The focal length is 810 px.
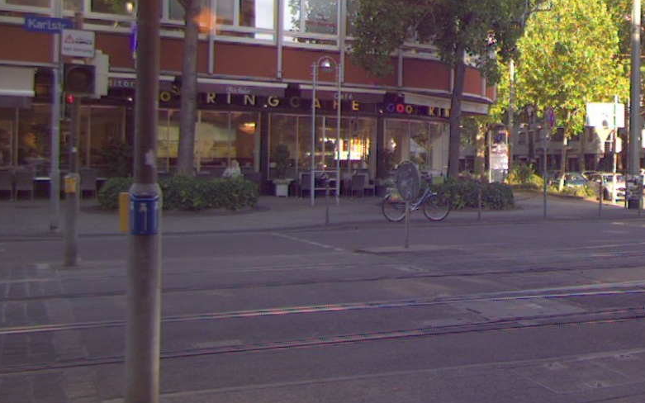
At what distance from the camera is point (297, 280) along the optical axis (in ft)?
32.7

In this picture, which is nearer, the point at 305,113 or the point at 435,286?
the point at 435,286

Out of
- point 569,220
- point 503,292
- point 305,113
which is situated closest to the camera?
point 503,292

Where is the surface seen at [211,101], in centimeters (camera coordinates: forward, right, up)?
(3052, -375, 346)

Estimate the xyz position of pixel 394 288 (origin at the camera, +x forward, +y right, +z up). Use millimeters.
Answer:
(8990, 797, -914)

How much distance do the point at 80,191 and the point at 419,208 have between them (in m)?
13.4

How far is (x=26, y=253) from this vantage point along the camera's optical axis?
14.6 meters

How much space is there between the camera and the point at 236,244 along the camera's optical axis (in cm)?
1572

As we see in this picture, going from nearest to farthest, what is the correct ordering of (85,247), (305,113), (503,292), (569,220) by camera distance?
(503,292) → (85,247) → (569,220) → (305,113)

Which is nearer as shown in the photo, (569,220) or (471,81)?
(569,220)

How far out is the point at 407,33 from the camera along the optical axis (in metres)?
30.9

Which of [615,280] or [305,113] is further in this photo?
[305,113]

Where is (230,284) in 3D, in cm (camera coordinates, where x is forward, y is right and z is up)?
(970, -96, -88)

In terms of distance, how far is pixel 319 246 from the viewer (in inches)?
591

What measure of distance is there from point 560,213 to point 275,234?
928 centimetres

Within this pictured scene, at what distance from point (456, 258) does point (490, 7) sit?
1405cm

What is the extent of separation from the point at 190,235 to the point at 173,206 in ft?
14.7

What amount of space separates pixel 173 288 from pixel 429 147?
27272mm

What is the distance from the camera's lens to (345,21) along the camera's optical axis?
98.4ft

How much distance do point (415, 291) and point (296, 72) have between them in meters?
21.5

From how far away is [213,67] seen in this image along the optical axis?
28.7 metres

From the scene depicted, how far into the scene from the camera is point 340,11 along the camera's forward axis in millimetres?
29890

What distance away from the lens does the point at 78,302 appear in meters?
8.71
